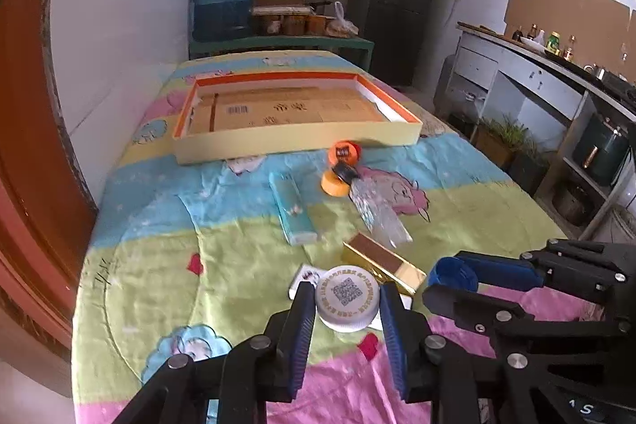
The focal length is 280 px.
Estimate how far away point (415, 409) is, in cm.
12.6
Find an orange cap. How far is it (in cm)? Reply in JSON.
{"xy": [333, 185], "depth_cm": 24.9}
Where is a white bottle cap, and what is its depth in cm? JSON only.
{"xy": [347, 292], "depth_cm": 11.8}
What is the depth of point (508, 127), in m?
1.280
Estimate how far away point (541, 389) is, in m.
0.049
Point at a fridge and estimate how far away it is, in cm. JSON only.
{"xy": [387, 0], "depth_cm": 164.0}
